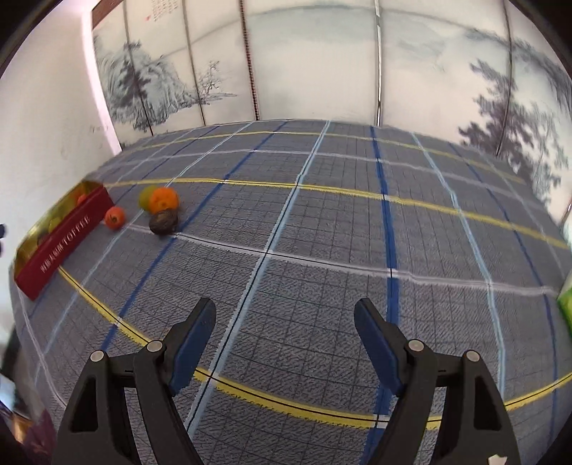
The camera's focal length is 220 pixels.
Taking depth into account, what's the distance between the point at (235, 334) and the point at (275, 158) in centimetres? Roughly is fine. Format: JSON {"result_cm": 27}
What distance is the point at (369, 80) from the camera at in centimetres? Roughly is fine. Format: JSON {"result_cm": 59}
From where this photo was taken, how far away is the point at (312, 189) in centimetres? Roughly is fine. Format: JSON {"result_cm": 25}
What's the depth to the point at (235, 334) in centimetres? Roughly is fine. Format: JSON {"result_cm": 14}
